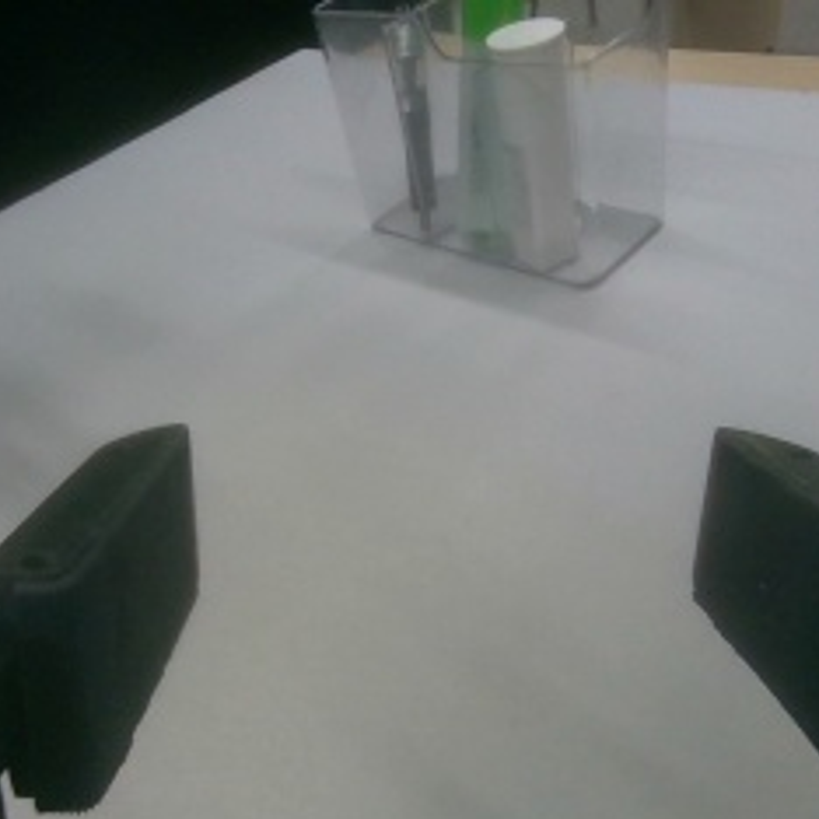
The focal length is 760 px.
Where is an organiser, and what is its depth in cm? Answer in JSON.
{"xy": [498, 92], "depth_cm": 26.5}
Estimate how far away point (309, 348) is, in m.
0.312
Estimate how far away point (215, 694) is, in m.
0.204
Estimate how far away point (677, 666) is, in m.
0.182
